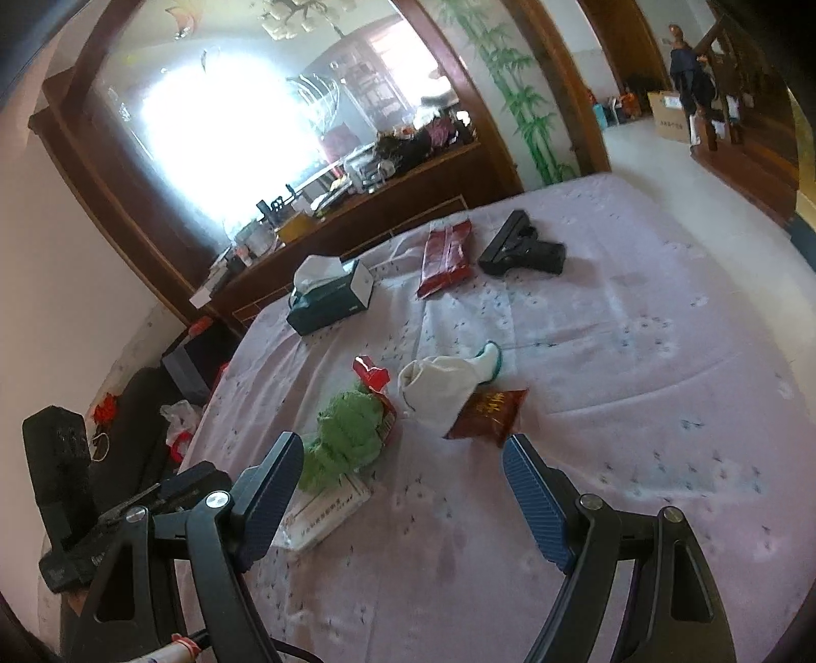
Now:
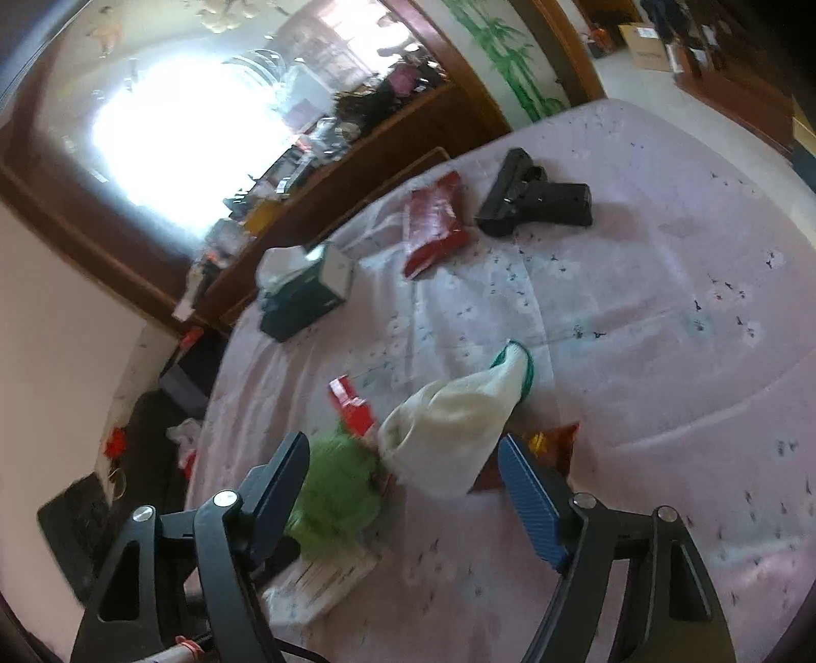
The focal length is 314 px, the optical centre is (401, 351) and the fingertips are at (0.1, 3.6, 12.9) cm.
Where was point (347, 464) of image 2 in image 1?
[364, 408]
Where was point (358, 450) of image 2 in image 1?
[373, 402]
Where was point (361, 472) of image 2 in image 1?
[373, 418]
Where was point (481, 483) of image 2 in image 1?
[458, 433]
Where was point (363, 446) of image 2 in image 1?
[376, 401]
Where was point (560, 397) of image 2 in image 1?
[519, 381]
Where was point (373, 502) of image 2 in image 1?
[376, 442]
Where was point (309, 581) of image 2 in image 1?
[309, 513]
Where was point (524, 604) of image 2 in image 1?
[484, 523]
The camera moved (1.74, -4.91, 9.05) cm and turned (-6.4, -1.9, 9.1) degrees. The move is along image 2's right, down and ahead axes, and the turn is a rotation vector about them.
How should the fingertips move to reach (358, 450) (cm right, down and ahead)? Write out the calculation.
Same point in image 1: (373, 402)
Lens distortion: small
Corrected for the turn = (373, 402) rotated by (6.4, 1.9, -9.1) degrees = (389, 369)
Shift in y = 369 - 450 = -81 px
Pixels from centre = 369 - 351 = 18 px
Depth = (focal length * move down - pixels from centre * move ahead) / shift = (314 * (-4.91) - 18 * 9.05) / (-81) = (-1541.74 - 162.9) / (-81) = -1704.64 / (-81) = 21.0 cm
Right of the camera ≈ -3.0 cm
Down from the camera ≈ 6.8 cm
Offset = (right, down, depth) - fingertips = (-3.0, 6.8, 21.0) - (0.1, 3.6, 12.9) = (-3.1, 3.2, 8.1) cm
If I closed now, would that point be between the fingertips? no
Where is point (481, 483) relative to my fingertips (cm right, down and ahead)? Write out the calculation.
Same point in image 1: (458, 433)
Lens distortion: too large to triangulate
Depth by eye ≈ 15.9 cm
Right of the camera ≈ 4.4 cm
Down from the camera ≈ 7.3 cm
Offset = (right, down, depth) - fingertips = (4.4, 7.3, 15.9) - (0.1, 3.6, 12.9) = (4.3, 3.7, 3.0) cm
If I closed now, would that point be between the fingertips? no
